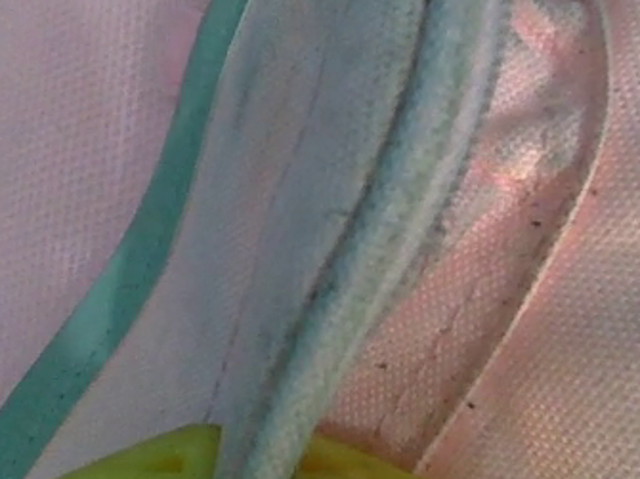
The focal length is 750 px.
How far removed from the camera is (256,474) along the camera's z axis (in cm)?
7.1

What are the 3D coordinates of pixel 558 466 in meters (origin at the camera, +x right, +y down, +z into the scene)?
(0.026, 0.025, 0.088)

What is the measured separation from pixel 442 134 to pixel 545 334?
3.2 cm

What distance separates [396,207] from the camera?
0.236 ft

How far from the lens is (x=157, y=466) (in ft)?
0.26

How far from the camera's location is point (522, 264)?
93 millimetres

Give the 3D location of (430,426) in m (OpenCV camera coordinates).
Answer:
(0.013, 0.022, 0.093)

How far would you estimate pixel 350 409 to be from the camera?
0.09 m

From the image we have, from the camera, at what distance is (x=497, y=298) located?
0.305 ft

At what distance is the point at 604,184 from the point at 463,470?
0.04 m

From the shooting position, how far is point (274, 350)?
0.241 feet

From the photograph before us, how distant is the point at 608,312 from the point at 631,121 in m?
0.02

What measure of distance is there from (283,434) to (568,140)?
0.05m

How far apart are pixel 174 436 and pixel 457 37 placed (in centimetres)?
5.4

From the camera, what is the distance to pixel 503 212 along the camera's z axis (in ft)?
0.30

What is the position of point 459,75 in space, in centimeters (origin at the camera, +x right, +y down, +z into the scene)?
(1.3, -1.6, 7.4)

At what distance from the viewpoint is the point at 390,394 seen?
92mm
